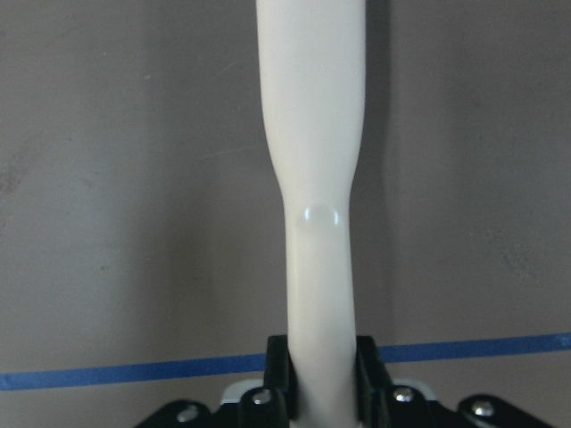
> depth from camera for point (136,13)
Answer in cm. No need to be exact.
20 cm
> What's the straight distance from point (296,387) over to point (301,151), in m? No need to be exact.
0.08 m
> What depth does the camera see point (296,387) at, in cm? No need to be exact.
14 cm
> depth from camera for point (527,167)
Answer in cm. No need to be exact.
21 cm
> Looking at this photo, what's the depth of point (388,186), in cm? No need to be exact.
21 cm
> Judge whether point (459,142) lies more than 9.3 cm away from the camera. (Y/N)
Y
